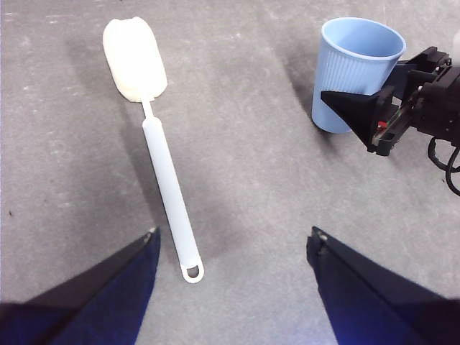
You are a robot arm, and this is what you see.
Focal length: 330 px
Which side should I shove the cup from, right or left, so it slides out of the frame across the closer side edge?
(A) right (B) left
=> B
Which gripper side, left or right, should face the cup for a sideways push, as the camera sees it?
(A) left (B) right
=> B
